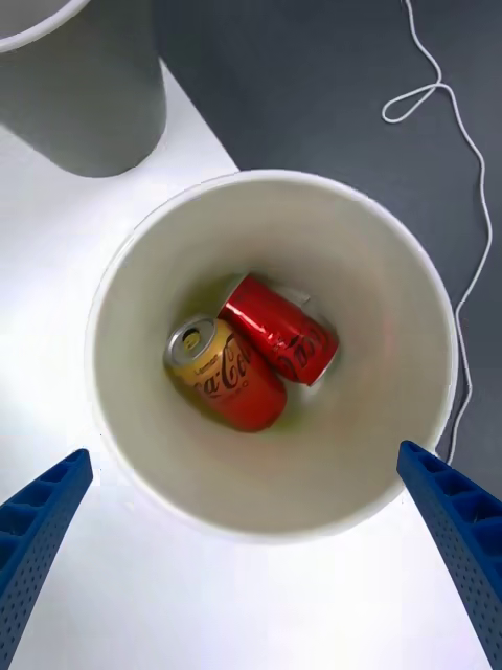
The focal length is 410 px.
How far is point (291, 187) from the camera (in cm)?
24.4
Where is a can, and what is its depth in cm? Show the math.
Pixel: (219, 363)
Edges: (179, 328), (275, 418)
Apparent span = sqrt((275 - 179)^2 + (418 - 328)^2) = 132 px
True span: about 12.3 cm
Distance from the camera = focal length * true span / apparent span = 410 * 12.3 / 132 = 38.2 cm
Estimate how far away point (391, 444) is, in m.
0.26
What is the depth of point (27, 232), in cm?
46.5
